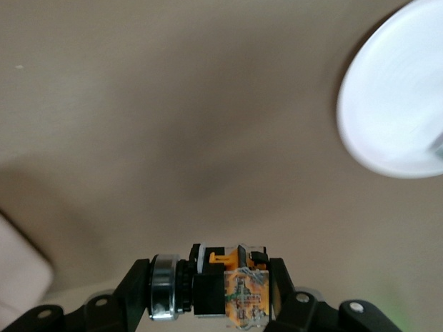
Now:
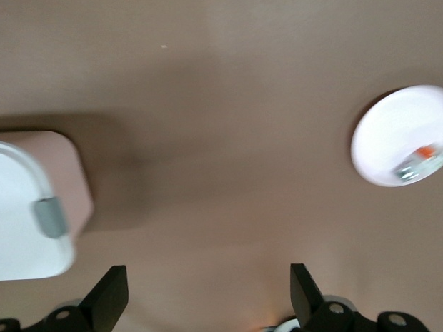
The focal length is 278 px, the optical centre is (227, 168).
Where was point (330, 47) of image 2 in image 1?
out of view
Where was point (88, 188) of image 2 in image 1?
[39, 250]
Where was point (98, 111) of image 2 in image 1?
[1, 168]
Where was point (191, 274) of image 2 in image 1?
[192, 316]
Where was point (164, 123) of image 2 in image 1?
[76, 163]
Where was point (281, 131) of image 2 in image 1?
[226, 134]
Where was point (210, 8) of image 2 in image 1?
out of view
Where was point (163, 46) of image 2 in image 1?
[21, 68]
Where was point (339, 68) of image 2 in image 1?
[278, 9]
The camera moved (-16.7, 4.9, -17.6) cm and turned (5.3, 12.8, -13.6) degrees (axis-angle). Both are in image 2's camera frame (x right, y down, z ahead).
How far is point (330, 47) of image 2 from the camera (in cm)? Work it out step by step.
Match in image 1: out of view, so can't triangulate
Depth by eye ≈ 44.4 cm
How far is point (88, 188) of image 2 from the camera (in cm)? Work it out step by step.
Match in image 1: (39, 250)
Lens distortion: small
Without the rotation = (39, 250) rotated by (-5.3, -12.8, 13.6) degrees = (-100, 233)
Parallax in x = -100 − 88 = -188 px
Pixels from centre = -100 − 227 = -327 px
Depth = (focal length × move right − pixels from centre × move ahead) ÷ parallax = (278 × (-16.7) − (-327) × (-17.6)) ÷ (-188) = (-4642.6 − 5755.2) ÷ (-188) = -10397.8 ÷ (-188) = 55.3 cm
